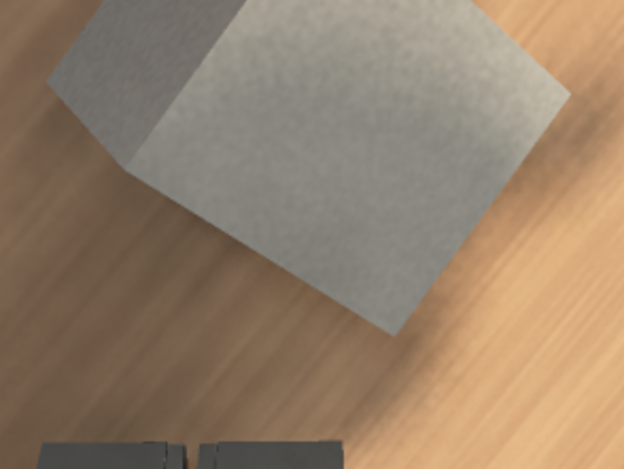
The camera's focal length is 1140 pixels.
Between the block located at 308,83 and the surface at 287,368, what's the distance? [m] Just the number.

0.044

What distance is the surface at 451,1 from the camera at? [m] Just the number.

0.083

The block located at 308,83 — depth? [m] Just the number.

0.080

